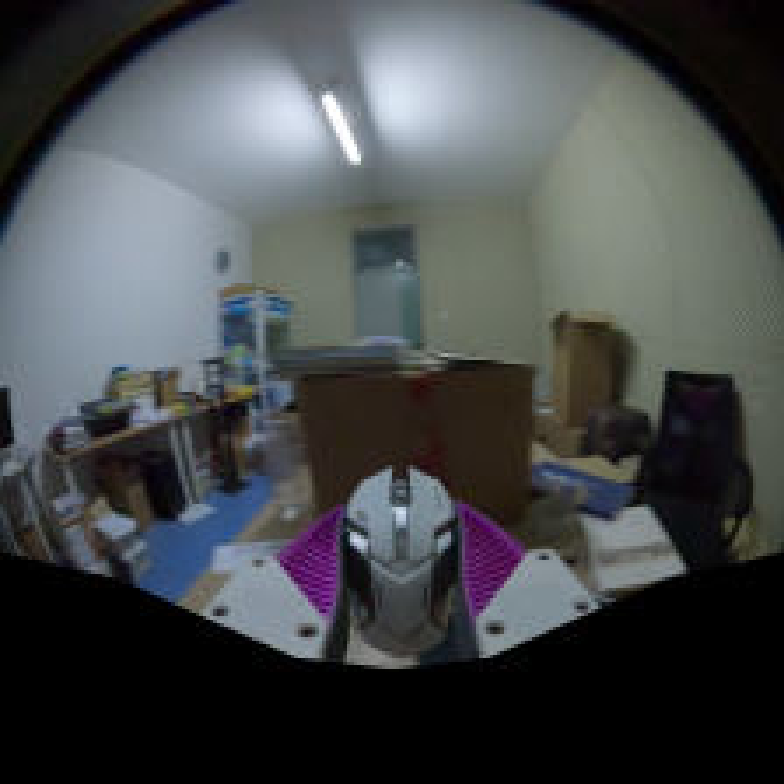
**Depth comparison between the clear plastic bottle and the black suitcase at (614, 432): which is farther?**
The black suitcase.

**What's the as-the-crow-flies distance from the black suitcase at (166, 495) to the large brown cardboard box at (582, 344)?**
310.5 cm.

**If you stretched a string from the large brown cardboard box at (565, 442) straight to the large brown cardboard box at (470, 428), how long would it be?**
183.5 cm.

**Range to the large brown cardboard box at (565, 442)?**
193.1 cm.

